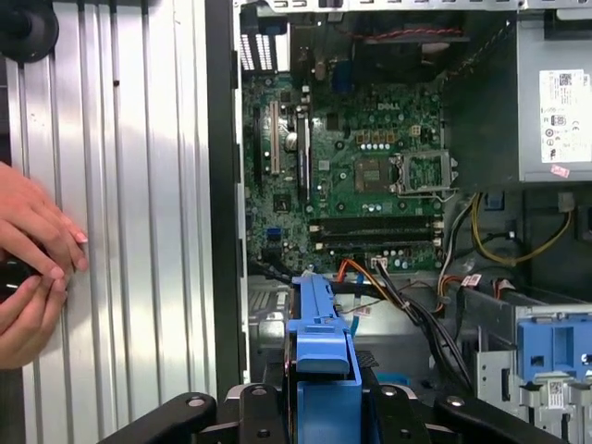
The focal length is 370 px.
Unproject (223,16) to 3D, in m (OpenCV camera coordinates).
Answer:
(-0.056, -0.168, 0.289)

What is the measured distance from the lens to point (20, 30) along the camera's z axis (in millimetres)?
450

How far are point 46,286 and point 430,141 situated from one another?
492 mm

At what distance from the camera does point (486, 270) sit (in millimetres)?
446

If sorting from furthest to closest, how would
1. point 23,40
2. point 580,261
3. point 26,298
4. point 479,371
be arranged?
point 23,40, point 26,298, point 580,261, point 479,371

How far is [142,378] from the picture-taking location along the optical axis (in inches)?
18.50

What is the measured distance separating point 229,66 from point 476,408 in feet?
0.912

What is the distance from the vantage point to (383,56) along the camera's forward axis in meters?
0.332

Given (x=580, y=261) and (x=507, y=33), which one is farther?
(x=580, y=261)

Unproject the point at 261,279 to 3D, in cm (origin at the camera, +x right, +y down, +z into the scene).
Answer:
(-4.1, 6.5, 45.5)

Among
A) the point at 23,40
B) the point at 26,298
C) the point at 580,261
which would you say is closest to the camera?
the point at 580,261

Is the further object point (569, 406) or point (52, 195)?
point (52, 195)

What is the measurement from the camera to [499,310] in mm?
329

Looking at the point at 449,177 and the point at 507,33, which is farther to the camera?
the point at 449,177

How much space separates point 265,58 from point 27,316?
39.4 cm

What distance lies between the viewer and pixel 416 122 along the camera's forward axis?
17.68 inches

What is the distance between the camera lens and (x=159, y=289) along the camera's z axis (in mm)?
468

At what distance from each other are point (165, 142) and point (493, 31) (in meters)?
0.378

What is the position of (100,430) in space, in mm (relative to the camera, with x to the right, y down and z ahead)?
(-252, 264, 470)

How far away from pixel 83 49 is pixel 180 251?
28.7cm

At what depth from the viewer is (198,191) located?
470 millimetres

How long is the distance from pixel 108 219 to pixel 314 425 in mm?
428

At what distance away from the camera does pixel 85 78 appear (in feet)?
1.523
